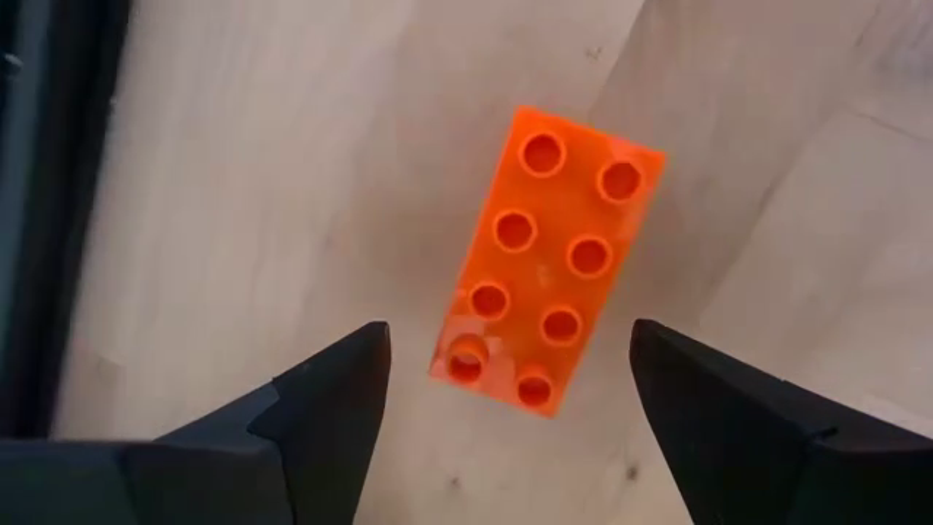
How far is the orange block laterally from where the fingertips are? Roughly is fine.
right 6 mm
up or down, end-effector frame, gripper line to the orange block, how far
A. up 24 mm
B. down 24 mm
A.
